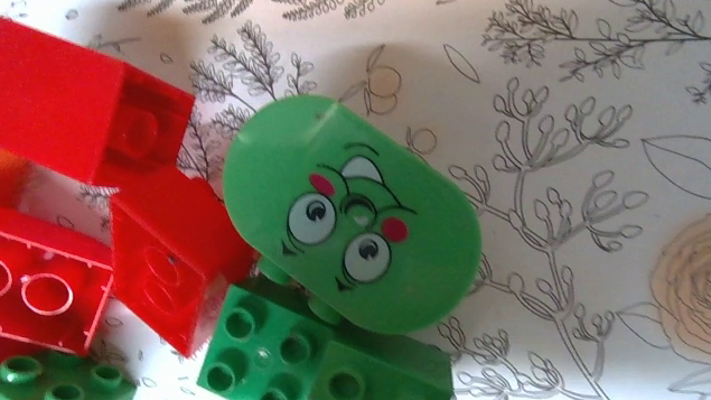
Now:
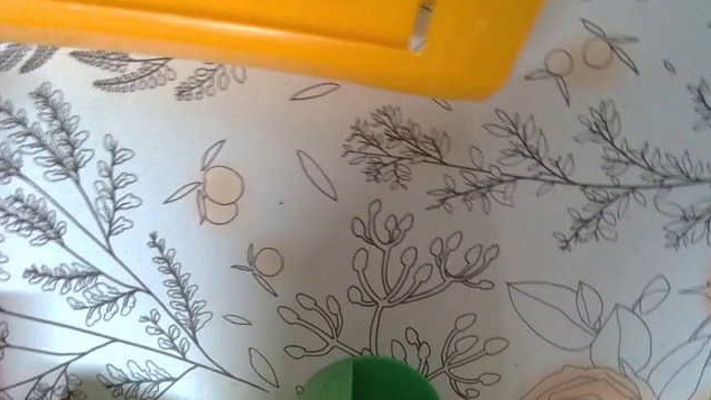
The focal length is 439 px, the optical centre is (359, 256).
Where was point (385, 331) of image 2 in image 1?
[529, 192]
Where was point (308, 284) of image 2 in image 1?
[458, 156]
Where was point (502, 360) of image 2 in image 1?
[642, 212]
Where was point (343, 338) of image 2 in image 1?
[491, 202]
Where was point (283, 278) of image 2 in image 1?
[437, 154]
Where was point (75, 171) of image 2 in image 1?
[270, 86]
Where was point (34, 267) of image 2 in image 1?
hidden
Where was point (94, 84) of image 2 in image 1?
[283, 16]
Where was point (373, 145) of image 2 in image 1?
[508, 31]
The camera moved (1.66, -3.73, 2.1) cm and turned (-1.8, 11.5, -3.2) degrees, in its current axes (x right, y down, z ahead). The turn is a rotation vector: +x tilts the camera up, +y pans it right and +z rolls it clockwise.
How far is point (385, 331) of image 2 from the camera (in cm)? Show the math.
Match in image 1: (529, 192)
Lens distortion: small
Corrected for the turn = (529, 192) rotated by (1.8, -11.5, 3.2) degrees = (438, 188)
Shift in y = 188 - 331 = -143 px
Pixels from centre = 188 - 256 = -68 px
Depth = (focal length * move down - pixels from centre * move ahead) / shift = (439 * (-3.73) - (-68) * 2.1) / (-143) = (-1637.47 - (-142.8)) / (-143) = -1494.67 / (-143) = 10.5 cm
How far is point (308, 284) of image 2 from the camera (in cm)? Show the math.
Match in image 1: (458, 156)
Lens distortion: small
Corrected for the turn = (458, 156) rotated by (1.8, -11.5, 3.2) degrees = (374, 147)
Shift in y = 147 - 284 = -137 px
Pixels from centre = 147 - 256 = -109 px
Depth = (focal length * move down - pixels from centre * move ahead) / shift = (439 * (-3.73) - (-109) * 2.1) / (-137) = (-1637.47 - (-228.9)) / (-137) = -1408.57 / (-137) = 10.3 cm
